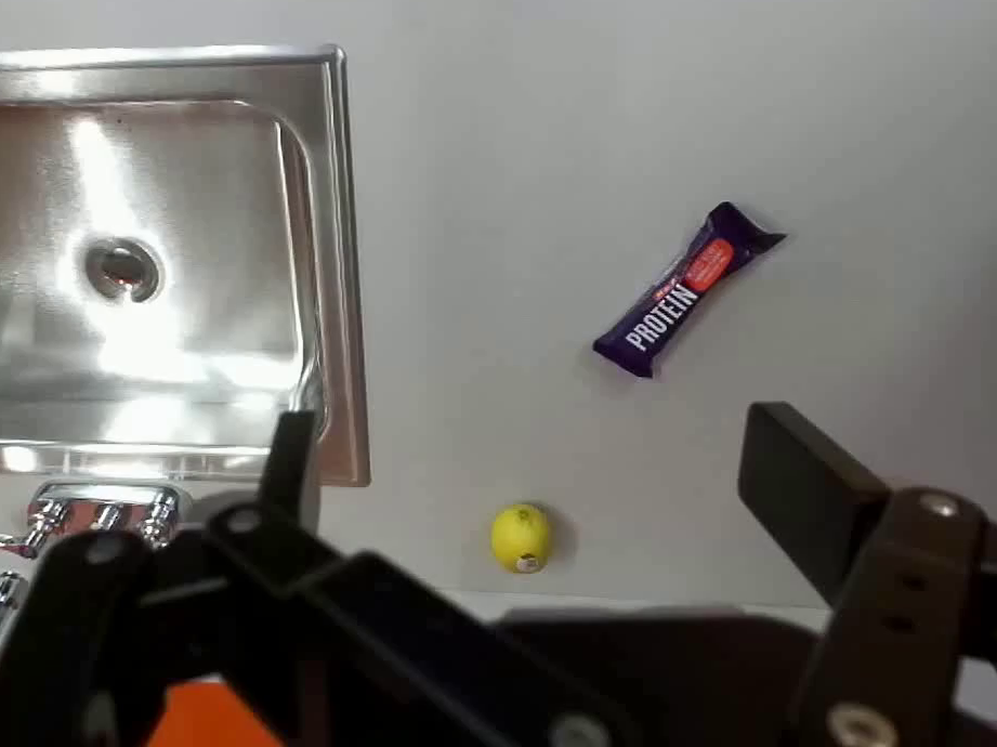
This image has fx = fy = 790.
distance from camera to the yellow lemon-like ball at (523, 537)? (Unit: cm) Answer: About 67.0 cm.
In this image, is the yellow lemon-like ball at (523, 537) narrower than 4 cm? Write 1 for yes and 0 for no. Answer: 0
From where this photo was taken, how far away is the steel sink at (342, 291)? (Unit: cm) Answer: About 59.7 cm.
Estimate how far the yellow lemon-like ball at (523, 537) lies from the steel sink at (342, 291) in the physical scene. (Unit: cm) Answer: About 26.3 cm.
